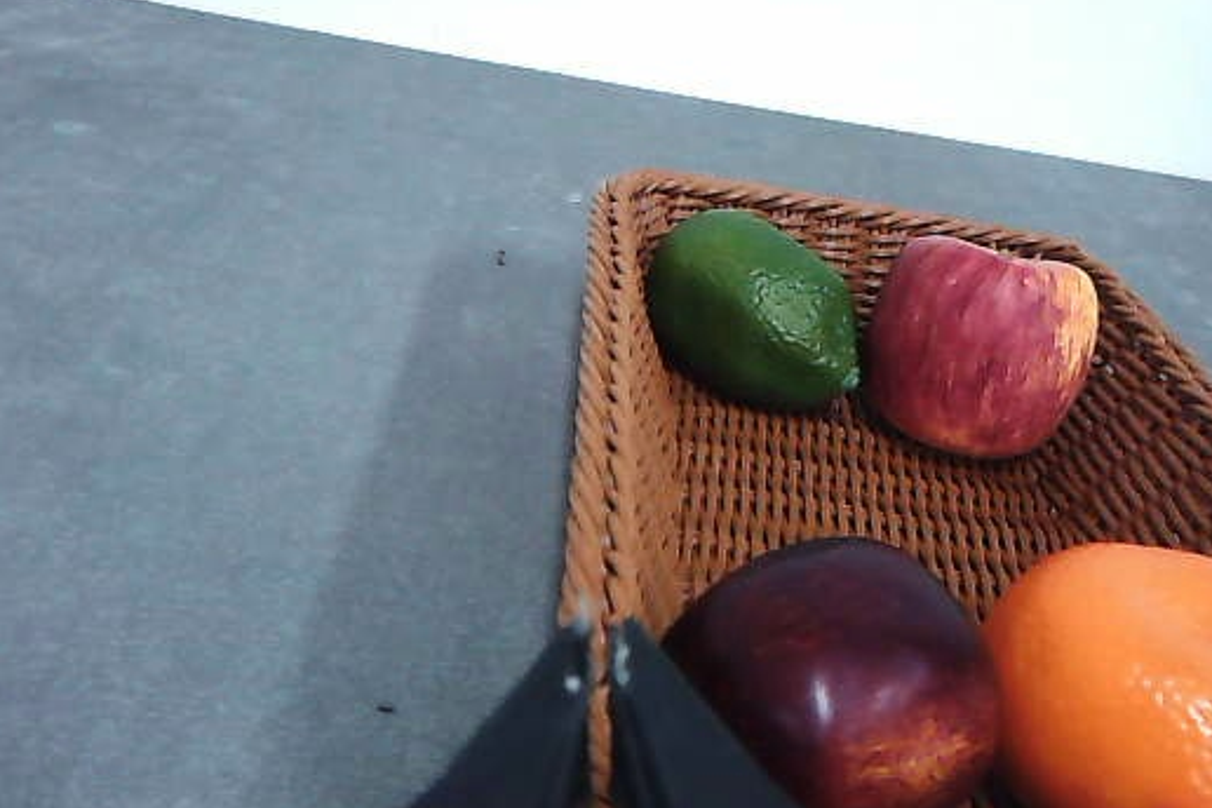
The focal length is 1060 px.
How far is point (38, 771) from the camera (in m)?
0.227
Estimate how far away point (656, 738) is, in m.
0.097
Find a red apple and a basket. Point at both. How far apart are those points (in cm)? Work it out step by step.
Red apple: at (980, 334), depth: about 33.0 cm
Basket: at (691, 482), depth: about 33.1 cm
Difference across the image: about 10.0 cm
Depth difference = 33.1 - 33.0 = 0.1 cm
Total distance = sqrt(difference across the image^2 + depth difference^2) = sqrt(10.0^2 + 0.1^2) = 10.0 cm
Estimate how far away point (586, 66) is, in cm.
70.4
